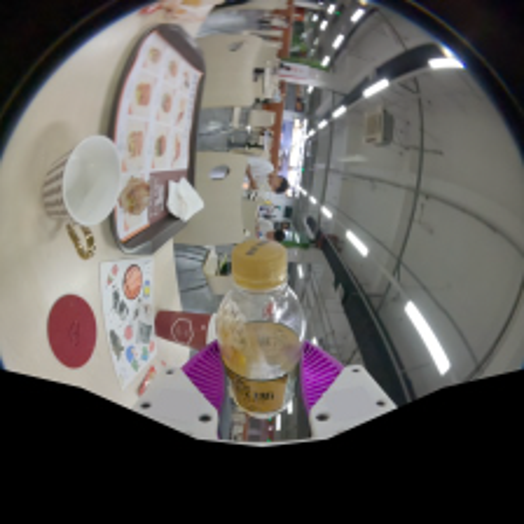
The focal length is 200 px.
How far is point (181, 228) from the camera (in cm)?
39.7
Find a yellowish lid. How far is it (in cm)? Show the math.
Pixel: (256, 265)
Opposite edges: (232, 264), (286, 264)
Size in the image = 286 - 232 = 54 px
Physical size ~ 2.4 cm
Distance from the camera = focal length * physical size / size in the image = 200 * 2.4 / 54 = 8.9 cm
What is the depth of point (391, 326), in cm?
315.8
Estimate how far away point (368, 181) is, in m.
4.25
